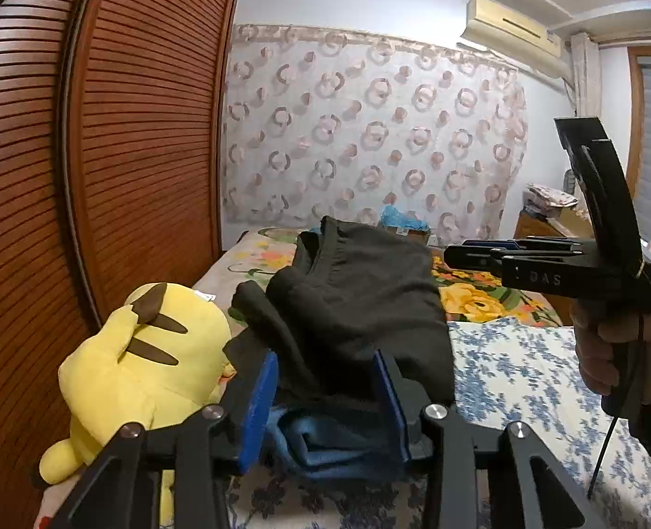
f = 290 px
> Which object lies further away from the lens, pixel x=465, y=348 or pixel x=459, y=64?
pixel x=459, y=64
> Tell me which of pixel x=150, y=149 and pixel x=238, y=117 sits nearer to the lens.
pixel x=150, y=149
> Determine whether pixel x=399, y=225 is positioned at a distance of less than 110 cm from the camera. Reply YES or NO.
NO
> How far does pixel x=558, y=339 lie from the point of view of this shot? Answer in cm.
about 35 cm
